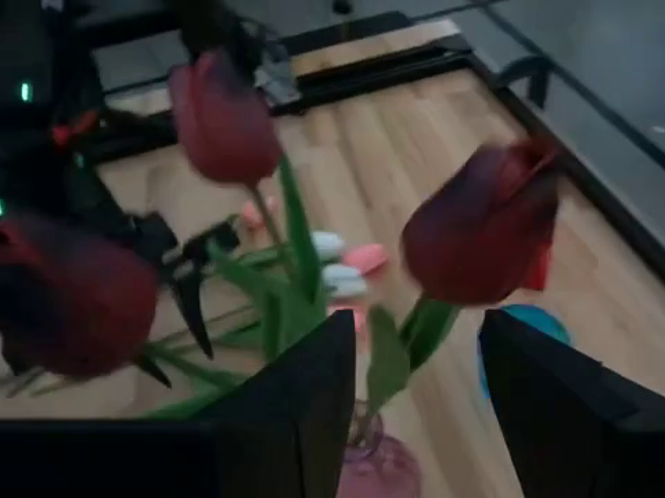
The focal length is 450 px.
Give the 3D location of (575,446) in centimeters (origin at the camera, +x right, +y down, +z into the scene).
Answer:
(3.5, 2.8, 6.1)

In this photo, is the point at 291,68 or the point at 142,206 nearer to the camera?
the point at 142,206

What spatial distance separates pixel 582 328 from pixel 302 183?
0.37 meters

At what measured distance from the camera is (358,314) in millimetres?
455

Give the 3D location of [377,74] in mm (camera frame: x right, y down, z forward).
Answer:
(74, -282, 723)

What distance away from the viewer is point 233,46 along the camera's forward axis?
24.99 inches

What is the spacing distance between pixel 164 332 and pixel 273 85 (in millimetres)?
416

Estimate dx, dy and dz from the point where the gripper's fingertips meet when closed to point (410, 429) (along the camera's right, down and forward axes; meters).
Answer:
(0.044, 0.133, 0.267)

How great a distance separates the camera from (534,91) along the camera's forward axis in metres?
0.65

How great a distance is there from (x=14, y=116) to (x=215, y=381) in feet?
0.86

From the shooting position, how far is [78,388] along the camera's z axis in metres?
0.46

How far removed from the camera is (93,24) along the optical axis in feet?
3.03

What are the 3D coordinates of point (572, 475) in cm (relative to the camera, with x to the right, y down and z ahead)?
(3.5, 3.3, 6.2)

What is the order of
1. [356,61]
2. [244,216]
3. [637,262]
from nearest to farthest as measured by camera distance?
[637,262]
[244,216]
[356,61]

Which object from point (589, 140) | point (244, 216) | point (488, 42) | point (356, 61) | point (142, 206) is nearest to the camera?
point (244, 216)

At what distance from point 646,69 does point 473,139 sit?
1944 millimetres

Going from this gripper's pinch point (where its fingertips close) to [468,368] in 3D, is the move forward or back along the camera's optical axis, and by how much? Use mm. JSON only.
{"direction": "forward", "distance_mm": 289}

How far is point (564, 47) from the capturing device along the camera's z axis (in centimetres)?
214.6

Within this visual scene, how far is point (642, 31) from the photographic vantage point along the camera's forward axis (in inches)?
83.64

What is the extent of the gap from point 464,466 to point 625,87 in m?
2.14

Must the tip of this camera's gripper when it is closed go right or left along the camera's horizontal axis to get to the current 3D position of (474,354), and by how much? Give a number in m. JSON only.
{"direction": "right", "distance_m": 0.109}

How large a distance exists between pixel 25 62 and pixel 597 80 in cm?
223.7

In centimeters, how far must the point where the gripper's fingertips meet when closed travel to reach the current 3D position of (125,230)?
29.9

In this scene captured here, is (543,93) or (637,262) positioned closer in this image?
(637,262)

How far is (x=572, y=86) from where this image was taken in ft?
6.38

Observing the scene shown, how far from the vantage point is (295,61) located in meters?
0.79

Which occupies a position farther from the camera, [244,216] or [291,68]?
[291,68]
